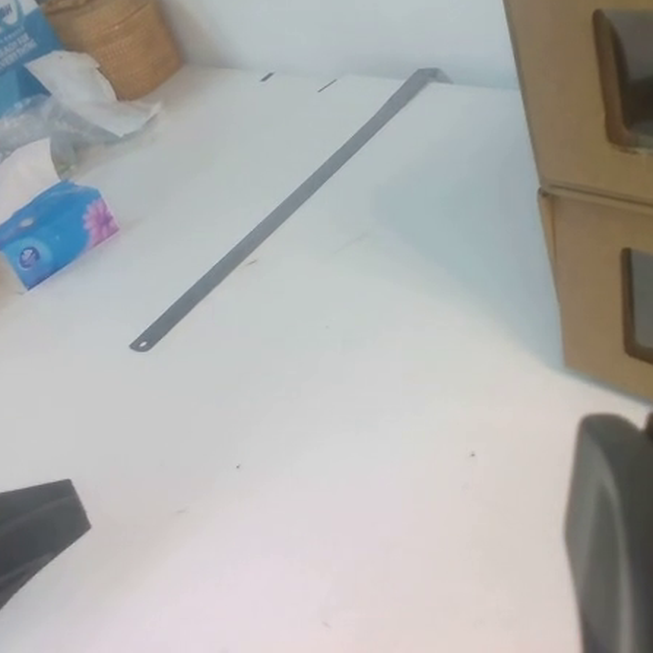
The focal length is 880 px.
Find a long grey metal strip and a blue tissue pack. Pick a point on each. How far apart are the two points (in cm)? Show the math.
Long grey metal strip: at (422, 76), depth ≈ 109.5 cm
Blue tissue pack: at (69, 218), depth ≈ 100.6 cm
Offset across the image ≈ 45.5 cm
Depth offset = 109.5 − 100.6 = 8.9 cm
Total distance = √(offset across the image² + depth offset²) = √(45.5² + 8.9²) = 46.4 cm
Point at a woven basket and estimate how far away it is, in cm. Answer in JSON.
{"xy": [105, 21], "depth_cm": 137.3}
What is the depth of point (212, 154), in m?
1.149
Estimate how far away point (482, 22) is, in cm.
99.3
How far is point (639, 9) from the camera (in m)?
0.406
